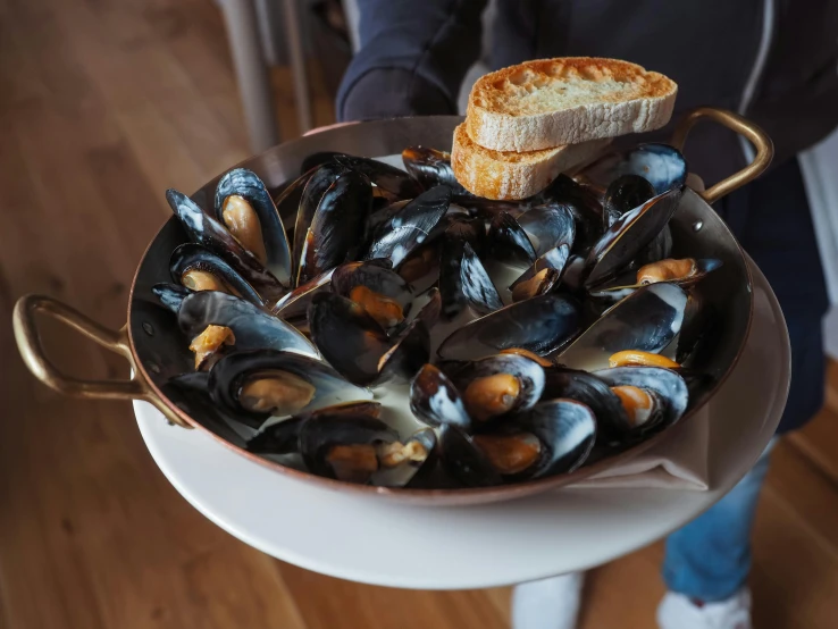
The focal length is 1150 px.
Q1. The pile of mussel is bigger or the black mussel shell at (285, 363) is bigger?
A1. the pile of mussel

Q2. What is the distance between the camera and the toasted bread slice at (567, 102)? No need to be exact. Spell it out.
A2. twenty-three inches

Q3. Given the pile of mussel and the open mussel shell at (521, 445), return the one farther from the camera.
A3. the pile of mussel

